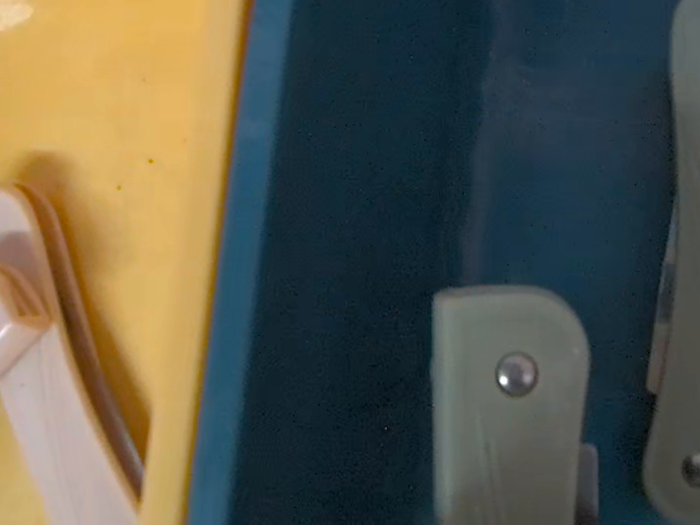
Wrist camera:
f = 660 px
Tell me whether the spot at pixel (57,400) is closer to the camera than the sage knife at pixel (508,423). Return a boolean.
False
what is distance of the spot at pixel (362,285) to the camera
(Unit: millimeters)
110 mm
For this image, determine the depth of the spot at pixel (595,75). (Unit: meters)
0.13 m
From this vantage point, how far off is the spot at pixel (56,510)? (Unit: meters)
0.17 m
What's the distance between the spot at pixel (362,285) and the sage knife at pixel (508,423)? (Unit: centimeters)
3 cm
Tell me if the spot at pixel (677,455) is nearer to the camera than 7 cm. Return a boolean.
False
